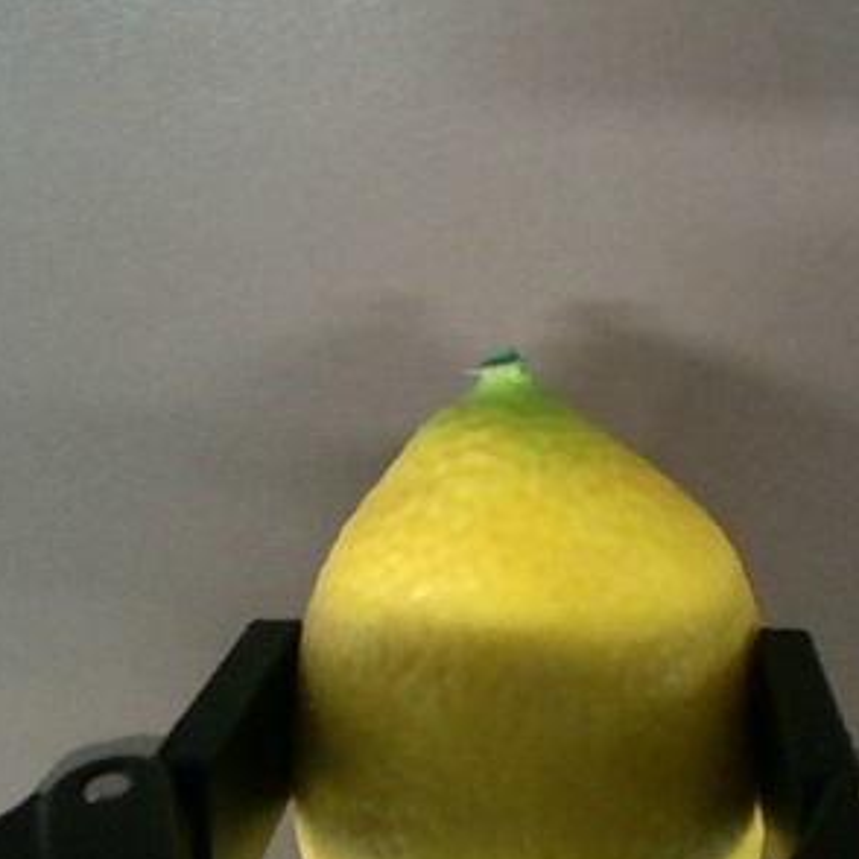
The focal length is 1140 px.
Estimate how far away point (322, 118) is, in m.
0.18
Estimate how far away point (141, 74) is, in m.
0.18
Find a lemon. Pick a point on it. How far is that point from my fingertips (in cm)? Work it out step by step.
Where the fingertips would meet: pixel (528, 709), depth ≈ 16.4 cm
Lemon: pixel (536, 617), depth ≈ 13.7 cm
Ahead = object depth - fingertip depth = 13.7 - 16.4 = -2.7 cm
Right of the fingertips ≈ 0.3 cm
Down from the fingertips ≈ -2.1 cm
Distance = √(ahead² + right² + down²) = √((-2.7)² + 0.3² + (-2.1)²) = 3.4 cm
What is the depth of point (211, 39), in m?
0.17
